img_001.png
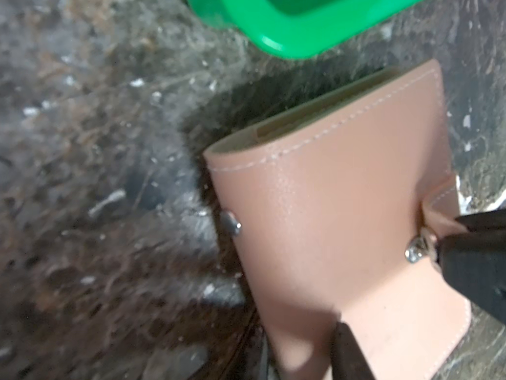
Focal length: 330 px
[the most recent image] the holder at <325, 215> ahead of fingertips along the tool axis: 6 mm
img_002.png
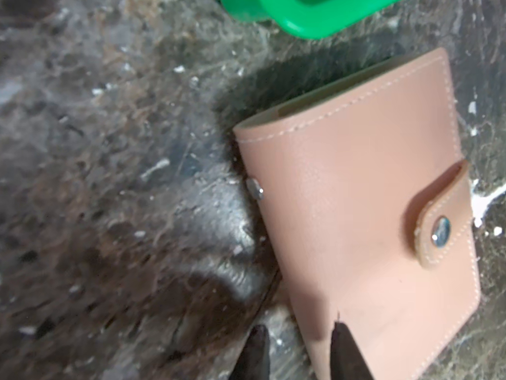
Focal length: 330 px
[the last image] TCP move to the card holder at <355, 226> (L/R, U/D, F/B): Right: 19 mm; up: 25 mm; forward: 18 mm
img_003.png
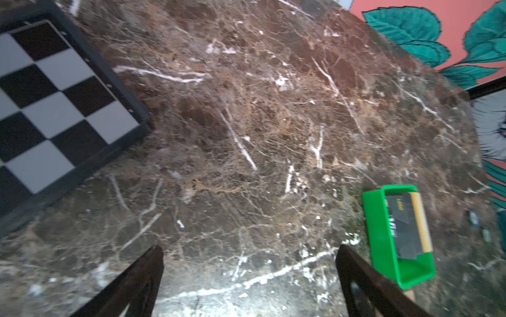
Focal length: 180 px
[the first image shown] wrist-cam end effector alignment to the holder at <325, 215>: Right: 8 mm; up: 37 mm
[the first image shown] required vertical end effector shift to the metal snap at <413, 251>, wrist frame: Up: 15 mm
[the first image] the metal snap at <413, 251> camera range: 105 mm
